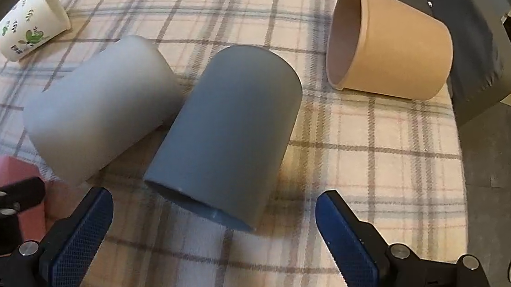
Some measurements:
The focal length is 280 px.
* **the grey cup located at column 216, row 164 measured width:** 6.4 cm
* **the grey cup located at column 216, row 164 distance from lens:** 13.5 cm
